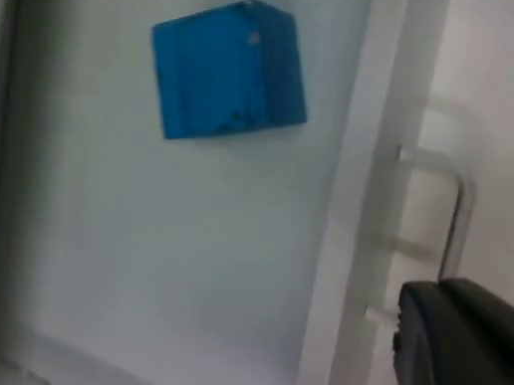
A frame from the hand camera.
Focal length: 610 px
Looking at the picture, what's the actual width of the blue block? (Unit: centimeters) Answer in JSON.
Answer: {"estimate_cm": 6.8}
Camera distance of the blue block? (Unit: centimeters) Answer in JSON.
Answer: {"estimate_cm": 24.8}
